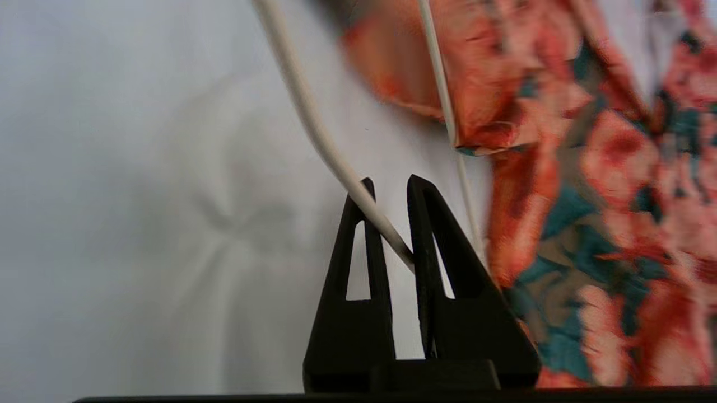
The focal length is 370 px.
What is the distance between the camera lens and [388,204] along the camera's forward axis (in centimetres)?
16.9

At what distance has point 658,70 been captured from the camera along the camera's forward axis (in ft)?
1.17

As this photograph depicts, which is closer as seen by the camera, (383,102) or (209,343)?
(209,343)

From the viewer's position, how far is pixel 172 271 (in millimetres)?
114

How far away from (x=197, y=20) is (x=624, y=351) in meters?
0.32

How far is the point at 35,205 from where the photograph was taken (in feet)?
0.32

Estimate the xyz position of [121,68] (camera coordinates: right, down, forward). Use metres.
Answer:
(-0.077, -0.045, 0.116)

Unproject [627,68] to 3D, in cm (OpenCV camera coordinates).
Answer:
(23.4, -12.1, 31.5)

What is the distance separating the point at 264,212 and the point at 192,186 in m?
0.03

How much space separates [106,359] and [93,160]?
0.06 meters

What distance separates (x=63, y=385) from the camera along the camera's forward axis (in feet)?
0.31

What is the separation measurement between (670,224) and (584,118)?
16.0cm

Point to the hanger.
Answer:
[313,122]

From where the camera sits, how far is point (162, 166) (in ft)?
0.39

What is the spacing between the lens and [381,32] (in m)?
0.17

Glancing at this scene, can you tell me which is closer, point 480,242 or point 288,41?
point 288,41

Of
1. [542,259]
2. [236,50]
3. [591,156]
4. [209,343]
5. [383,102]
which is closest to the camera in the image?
[209,343]

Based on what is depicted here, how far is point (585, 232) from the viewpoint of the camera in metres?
0.24
